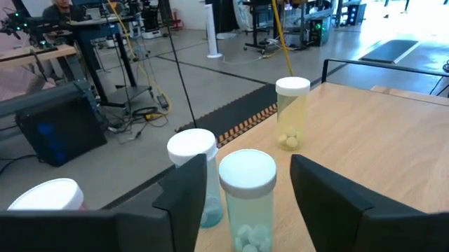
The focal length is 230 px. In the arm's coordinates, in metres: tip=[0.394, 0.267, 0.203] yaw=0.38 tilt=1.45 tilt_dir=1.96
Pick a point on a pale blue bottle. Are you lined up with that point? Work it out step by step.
Pale blue bottle: pixel (247, 199)
Going straight down, the gripper lands at: (247, 167)
Offset right in the image ~ -0.002 m
Offset up in the image ~ -0.018 m
Image right, in the arm's axes = (cos(yaw), sin(yaw)) = (cos(0.38), sin(0.38)) = (0.929, 0.371)
Image up, in the arm's axes = (-sin(yaw), cos(yaw)) = (-0.371, 0.929)
Move = offset right * image right + offset up * image up = -0.002 * (0.929, 0.371) + (-0.018) * (-0.371, 0.929) = (0.005, -0.017) m
Target = tip + move = (0.394, 0.267) + (0.005, -0.017) = (0.399, 0.250) m
Length of the move = sqrt(0.005**2 + (-0.017)**2) = 0.018 m
Lined up (within 0.02 m)? 0.018 < 0.02, so yes
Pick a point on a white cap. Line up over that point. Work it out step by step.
White cap: pixel (45, 197)
Going straight down, the gripper lands at: (247, 167)
Offset right in the image ~ -0.088 m
Offset up in the image ~ -0.018 m
Image right, in the arm's axes = (cos(yaw), sin(yaw)) = (cos(0.38), sin(0.38)) = (0.929, 0.371)
Image up, in the arm's axes = (-sin(yaw), cos(yaw)) = (-0.371, 0.929)
Move = offset right * image right + offset up * image up = -0.088 * (0.929, 0.371) + (-0.018) * (-0.371, 0.929) = (-0.075, -0.049) m
Target = tip + move = (0.394, 0.267) + (-0.075, -0.049) = (0.319, 0.218) m
Length of the move = sqrt((-0.075)**2 + (-0.049)**2) = 0.090 m
Lined up already (within 0.02 m)? 0.090 >= 0.02, so no
